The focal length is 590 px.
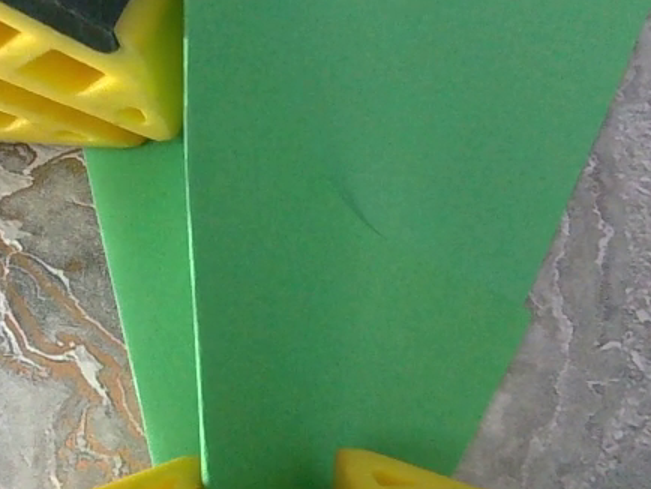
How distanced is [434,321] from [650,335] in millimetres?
39

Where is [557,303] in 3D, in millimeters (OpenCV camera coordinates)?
(41, 11, 109)

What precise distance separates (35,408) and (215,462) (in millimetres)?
36

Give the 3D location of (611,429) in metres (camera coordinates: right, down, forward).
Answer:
(0.048, 0.031, 0.103)

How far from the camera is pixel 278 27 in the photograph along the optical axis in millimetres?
110

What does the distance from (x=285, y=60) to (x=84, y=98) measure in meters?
0.039

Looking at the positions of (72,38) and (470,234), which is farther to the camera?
(470,234)

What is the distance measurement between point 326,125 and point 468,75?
29 millimetres

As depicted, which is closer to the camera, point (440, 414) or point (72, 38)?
point (72, 38)

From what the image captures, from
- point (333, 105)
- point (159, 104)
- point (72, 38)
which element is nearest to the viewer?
point (72, 38)

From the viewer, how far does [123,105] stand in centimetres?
8.9

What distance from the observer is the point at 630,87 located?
0.125m

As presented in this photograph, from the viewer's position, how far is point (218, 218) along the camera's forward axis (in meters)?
0.095

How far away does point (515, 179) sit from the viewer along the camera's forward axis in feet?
0.370

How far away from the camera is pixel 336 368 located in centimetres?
9.8

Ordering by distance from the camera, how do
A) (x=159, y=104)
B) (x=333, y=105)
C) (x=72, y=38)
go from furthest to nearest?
(x=333, y=105)
(x=159, y=104)
(x=72, y=38)

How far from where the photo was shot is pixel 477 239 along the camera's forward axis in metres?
0.109

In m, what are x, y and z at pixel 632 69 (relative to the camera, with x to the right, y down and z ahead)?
(0.062, -0.036, 0.126)

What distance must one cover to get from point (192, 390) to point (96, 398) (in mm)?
18

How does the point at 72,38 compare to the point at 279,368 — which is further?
the point at 279,368

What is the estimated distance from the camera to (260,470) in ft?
0.289

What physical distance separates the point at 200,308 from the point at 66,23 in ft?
0.148

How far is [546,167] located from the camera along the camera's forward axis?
115 mm
